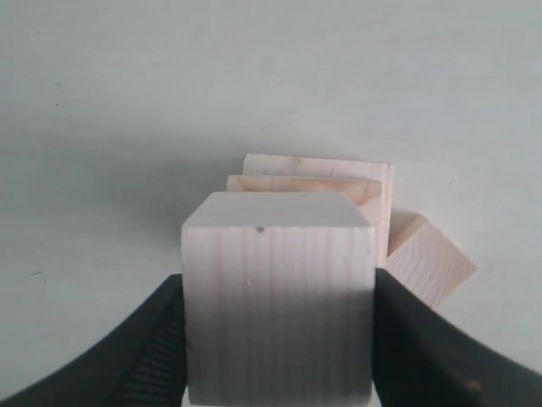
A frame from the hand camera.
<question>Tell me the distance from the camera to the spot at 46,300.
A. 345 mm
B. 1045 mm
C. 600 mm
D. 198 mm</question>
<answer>A. 345 mm</answer>
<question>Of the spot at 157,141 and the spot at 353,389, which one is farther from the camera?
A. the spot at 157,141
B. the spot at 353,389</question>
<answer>A. the spot at 157,141</answer>
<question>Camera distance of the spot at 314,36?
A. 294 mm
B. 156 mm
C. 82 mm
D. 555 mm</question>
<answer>A. 294 mm</answer>
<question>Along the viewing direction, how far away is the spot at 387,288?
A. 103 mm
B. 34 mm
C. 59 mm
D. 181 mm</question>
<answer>A. 103 mm</answer>
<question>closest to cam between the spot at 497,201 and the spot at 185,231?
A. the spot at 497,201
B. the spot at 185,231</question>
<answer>B. the spot at 185,231</answer>
